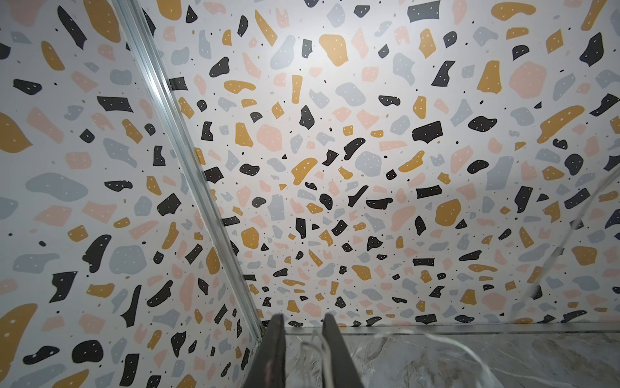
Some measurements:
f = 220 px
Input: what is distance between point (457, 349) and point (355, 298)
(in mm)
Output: It's about 270 millimeters.
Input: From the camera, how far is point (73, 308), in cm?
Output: That's 30.6 centimeters.
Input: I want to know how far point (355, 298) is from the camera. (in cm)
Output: I'd say 64.3 centimeters.
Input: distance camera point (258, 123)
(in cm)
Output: Close to 48.3 centimeters.
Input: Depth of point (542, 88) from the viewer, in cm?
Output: Roughly 39.6 centimeters.
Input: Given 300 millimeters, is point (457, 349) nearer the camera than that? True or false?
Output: false
